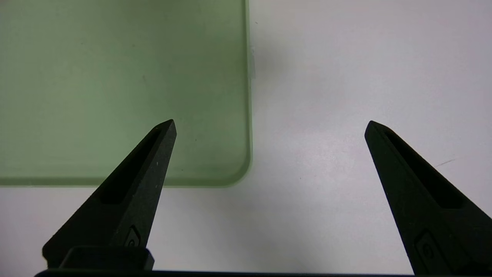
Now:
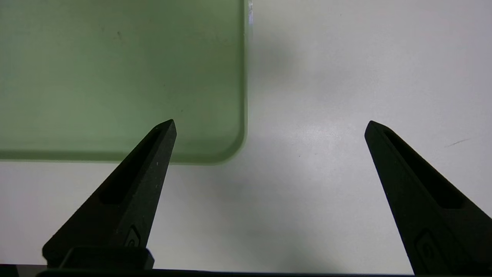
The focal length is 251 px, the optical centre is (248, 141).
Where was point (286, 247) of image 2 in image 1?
[292, 263]
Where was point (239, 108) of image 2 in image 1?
[245, 136]
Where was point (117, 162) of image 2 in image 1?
hidden
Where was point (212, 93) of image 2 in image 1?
[221, 124]
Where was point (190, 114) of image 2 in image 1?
[202, 143]
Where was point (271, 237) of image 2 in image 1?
[277, 254]
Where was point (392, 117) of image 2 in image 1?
hidden
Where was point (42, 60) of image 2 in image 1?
[77, 100]
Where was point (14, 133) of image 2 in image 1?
[51, 162]
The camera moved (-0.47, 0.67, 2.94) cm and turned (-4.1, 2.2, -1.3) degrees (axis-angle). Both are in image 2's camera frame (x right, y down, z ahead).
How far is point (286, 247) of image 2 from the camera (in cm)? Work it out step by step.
Same point in image 1: (292, 263)
Lens distortion: small
Corrected for the turn = (292, 263) rotated by (4.1, -2.2, 1.3) degrees = (278, 242)
Shift in x = 278 - 286 = -8 px, too small to triangulate
Depth by eye: about 27.4 cm
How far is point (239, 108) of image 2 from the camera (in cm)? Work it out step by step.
Same point in image 1: (245, 136)
Lens distortion: small
Corrected for the turn = (245, 136) rotated by (4.1, -2.2, 1.3) degrees = (236, 118)
Shift in y = 118 - 108 = 10 px
Pixels from centre = 118 - 141 = -23 px
Depth = (focal length * move down - pixels from centre * move ahead) / shift = (251 * 0.67 - (-23) * 2.94) / 10 = (168.17 - (-67.62)) / 10 = 235.79 / 10 = 23.6 cm
